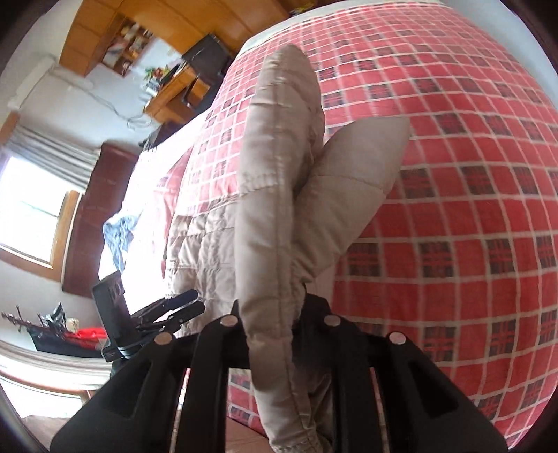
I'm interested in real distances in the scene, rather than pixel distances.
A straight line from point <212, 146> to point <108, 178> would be 262 centimetres long.
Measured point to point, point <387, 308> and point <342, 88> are 42 centimetres apart.
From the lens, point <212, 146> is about 56 centimetres away.
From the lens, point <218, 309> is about 33 centimetres away.
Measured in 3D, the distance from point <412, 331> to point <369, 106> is 37 centimetres.
